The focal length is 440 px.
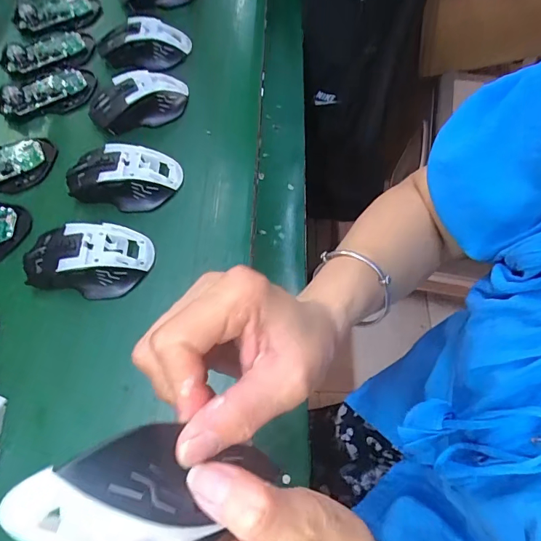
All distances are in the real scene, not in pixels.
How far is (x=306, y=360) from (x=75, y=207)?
0.347 m

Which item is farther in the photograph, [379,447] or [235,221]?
[379,447]

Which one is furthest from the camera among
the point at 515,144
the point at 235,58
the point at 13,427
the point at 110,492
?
the point at 235,58

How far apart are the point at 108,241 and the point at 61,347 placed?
0.103m

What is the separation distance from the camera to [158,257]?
16.68 inches

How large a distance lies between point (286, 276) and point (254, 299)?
8.63 inches

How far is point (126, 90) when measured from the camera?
18.95 inches

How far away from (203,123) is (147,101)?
0.213ft

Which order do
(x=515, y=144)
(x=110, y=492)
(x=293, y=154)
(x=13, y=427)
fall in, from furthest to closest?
(x=293, y=154)
(x=13, y=427)
(x=515, y=144)
(x=110, y=492)

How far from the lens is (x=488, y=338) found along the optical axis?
27.9cm

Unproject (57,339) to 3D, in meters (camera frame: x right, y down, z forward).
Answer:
(-0.186, 0.060, 0.379)

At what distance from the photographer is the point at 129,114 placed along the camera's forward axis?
49.2 cm

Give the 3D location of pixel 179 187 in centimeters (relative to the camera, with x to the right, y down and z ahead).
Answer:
(-9.7, -8.8, 46.5)

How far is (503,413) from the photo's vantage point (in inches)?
10.44

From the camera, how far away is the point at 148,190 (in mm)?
443

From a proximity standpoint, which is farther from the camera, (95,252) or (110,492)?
(95,252)

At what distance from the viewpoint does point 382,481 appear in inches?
19.02

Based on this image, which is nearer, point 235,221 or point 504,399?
point 504,399

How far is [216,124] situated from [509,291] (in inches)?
14.52

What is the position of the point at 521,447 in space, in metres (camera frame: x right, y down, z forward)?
(0.150, 0.106, 0.261)

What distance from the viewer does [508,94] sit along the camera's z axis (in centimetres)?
26.9

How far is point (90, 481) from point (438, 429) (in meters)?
0.251

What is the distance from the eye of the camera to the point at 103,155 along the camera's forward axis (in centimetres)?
44.1
